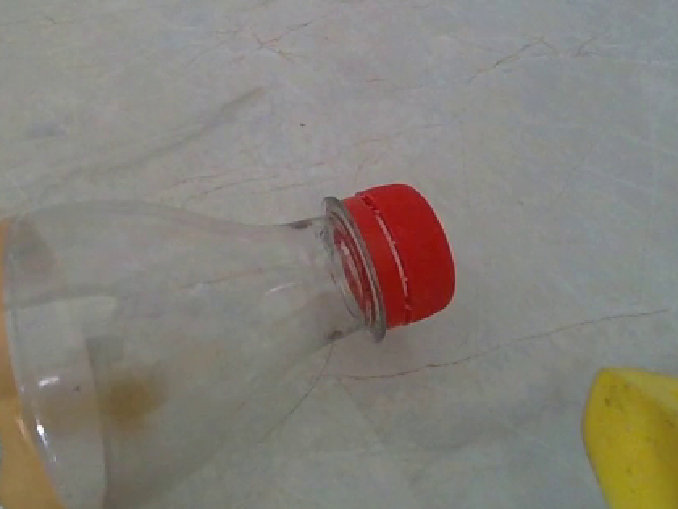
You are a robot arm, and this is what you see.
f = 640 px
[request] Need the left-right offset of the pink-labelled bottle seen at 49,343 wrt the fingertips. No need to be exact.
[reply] left 4 cm
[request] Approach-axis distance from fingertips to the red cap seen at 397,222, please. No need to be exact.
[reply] 4 cm
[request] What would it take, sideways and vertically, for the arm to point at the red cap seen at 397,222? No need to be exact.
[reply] right 3 cm, up 0 cm
